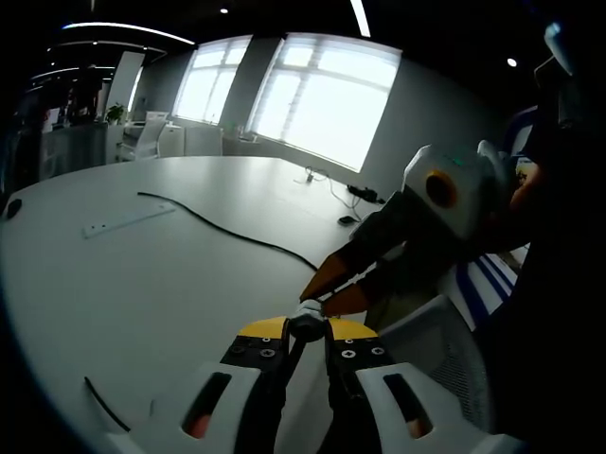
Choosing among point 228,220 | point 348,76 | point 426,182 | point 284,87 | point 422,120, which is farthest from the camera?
point 284,87

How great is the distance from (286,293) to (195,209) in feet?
1.268

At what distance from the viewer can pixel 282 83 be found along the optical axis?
2.333 metres

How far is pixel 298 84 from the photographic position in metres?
2.249

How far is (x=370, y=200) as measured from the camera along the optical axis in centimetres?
164.2

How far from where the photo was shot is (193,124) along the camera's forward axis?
125.03 inches

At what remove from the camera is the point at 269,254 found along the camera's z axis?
48.2cm

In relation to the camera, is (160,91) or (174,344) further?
(160,91)

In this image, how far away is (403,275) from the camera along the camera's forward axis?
0.145 metres

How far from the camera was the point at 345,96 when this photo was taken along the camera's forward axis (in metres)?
2.063

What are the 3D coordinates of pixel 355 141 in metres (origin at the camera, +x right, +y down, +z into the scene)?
(0.587, -1.050, 2.183)

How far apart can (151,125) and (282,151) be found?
1.826m

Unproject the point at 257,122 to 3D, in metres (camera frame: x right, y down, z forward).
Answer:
(-0.748, -1.623, 2.674)

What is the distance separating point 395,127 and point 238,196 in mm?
1953

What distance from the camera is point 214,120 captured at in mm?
3026

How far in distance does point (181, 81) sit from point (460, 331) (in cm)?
560.8

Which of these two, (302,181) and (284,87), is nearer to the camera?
(302,181)

